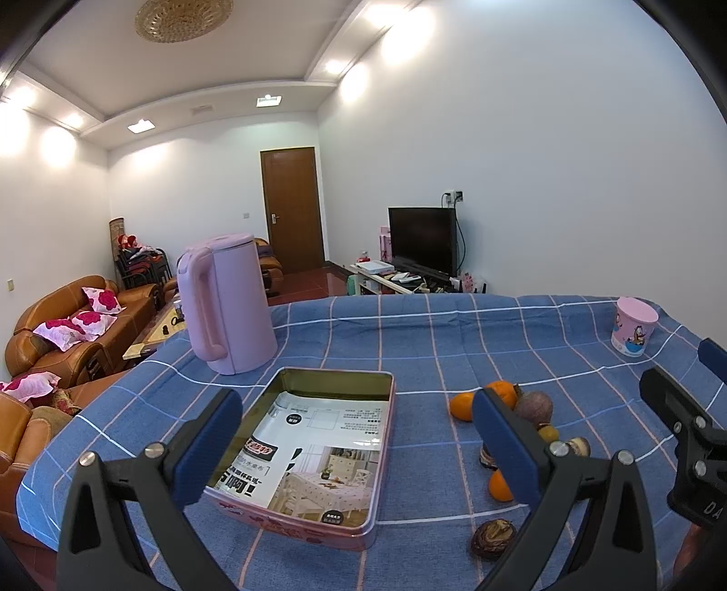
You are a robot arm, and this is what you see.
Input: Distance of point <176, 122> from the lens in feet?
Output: 9.1
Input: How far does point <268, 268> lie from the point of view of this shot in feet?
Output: 10.6
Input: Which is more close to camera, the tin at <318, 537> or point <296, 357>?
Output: tin at <318, 537>
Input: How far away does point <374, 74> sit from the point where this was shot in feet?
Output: 6.6
